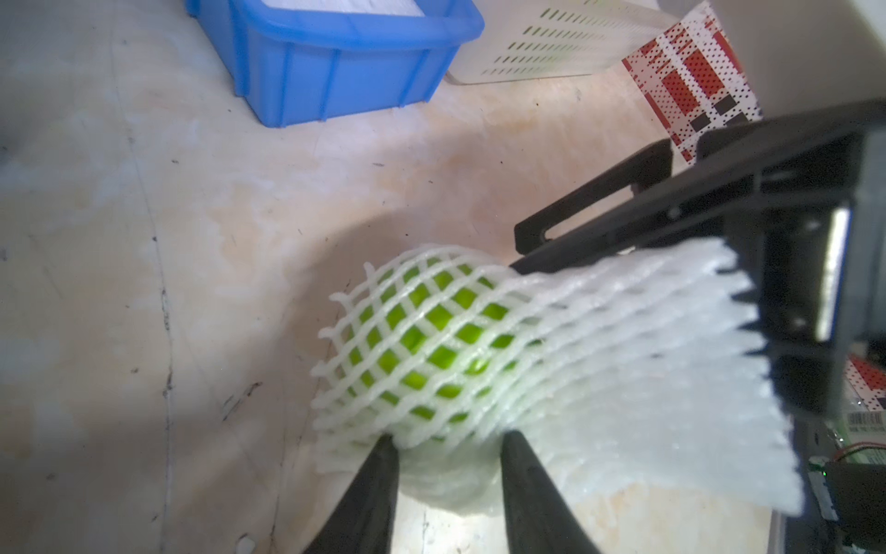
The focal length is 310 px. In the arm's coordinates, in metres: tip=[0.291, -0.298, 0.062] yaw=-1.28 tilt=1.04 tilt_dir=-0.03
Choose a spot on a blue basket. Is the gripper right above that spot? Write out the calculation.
Blue basket: pixel (315, 66)
Spot straight below the gripper: (448, 449)
Offset right in the image ≈ -0.064 m
Offset up in the image ≈ 0.139 m
Image right, in the arm's axes = (cos(yaw), sin(yaw)) = (cos(-1.28), sin(-1.28)) = (0.287, -0.958)
Image up, in the arm's axes = (-sin(yaw), cos(yaw)) = (0.958, 0.287)
Move = offset right × image right + offset up × image up = -0.064 × (0.287, -0.958) + 0.139 × (0.958, 0.287) = (0.115, 0.101) m
Target = tip + move = (0.291, -0.298) + (0.115, 0.101) = (0.406, -0.197) m
Distance to move = √(0.115² + 0.101²) = 0.153 m
Lined up (within 0.02 m)? 0.153 ≥ 0.02, so no
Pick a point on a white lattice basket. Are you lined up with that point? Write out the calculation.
White lattice basket: pixel (564, 37)
Spot straight below the gripper: (448, 449)
Offset right in the image ≈ 0.089 m
Offset up in the image ≈ 0.258 m
Image right, in the arm's axes = (cos(yaw), sin(yaw)) = (cos(-1.28), sin(-1.28)) = (0.287, -0.958)
Image up, in the arm's axes = (-sin(yaw), cos(yaw)) = (0.958, 0.287)
Move = offset right × image right + offset up × image up = 0.089 × (0.287, -0.958) + 0.258 × (0.958, 0.287) = (0.273, -0.011) m
Target = tip + move = (0.291, -0.298) + (0.273, -0.011) = (0.564, -0.309) m
Distance to move = √(0.273² + (-0.011)²) = 0.273 m
Lined up (within 0.02 m)? 0.273 ≥ 0.02, so no
